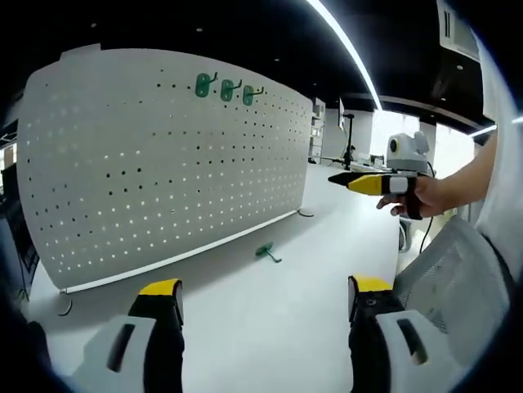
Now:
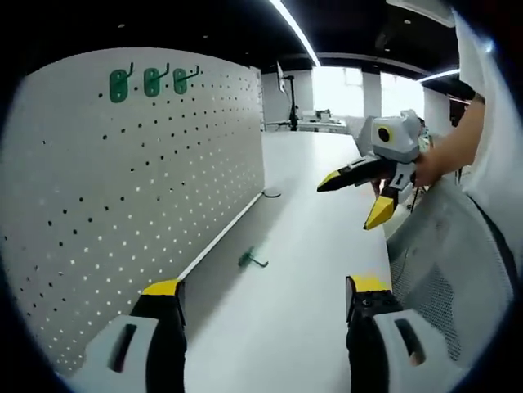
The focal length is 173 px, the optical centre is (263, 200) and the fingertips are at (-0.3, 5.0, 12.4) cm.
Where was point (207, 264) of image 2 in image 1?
[226, 247]
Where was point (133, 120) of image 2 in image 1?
[207, 114]
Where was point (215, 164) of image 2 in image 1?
[262, 169]
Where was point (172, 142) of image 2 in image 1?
[232, 140]
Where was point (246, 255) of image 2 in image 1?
[265, 249]
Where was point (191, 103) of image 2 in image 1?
[254, 115]
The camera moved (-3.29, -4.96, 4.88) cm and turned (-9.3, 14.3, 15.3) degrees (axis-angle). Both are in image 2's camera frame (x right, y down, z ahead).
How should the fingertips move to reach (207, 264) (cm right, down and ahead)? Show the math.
In image 1: (226, 247)
Lens distortion: too large to triangulate
Depth ~ 30.1 cm
Right of the camera ~ -10.7 cm
Down from the camera ~ 12.1 cm
Offset = (right, down, depth) - fingertips = (-10.7, 12.1, 30.1) - (-0.3, 5.0, 12.4) = (-10.4, 7.1, 17.7) cm
If I closed now, would that point be between the fingertips? no
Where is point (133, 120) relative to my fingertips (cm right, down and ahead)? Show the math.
In image 1: (207, 114)
Lens distortion: too large to triangulate
Depth ~ 15.0 cm
Right of the camera ~ -15.8 cm
Down from the camera ~ -9.6 cm
Offset = (right, down, depth) - fingertips = (-15.8, -9.6, 15.0) - (-0.3, 5.0, 12.4) = (-15.5, -14.6, 2.6) cm
If I closed now, would that point be between the fingertips? no
